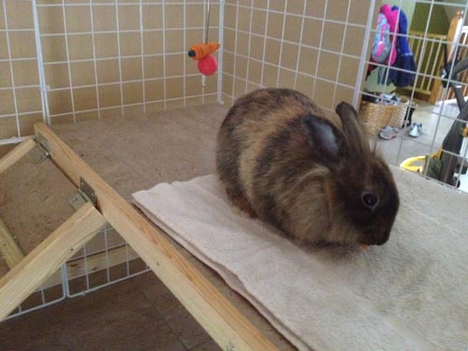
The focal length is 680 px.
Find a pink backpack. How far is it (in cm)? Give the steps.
Position in the image: (381, 40)
Endpoints: (379, 63), (384, 15)
Size in pixels = √((384 - 379)² + (63 - 15)²) = 48 px
Actual size ≈ 34.4 cm
Distance from the camera = focal length × actual size / size in pixels = 680 × 34.4 / 48 = 487.3 cm
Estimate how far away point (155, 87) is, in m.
4.851
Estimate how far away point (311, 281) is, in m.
3.028
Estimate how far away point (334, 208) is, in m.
3.095
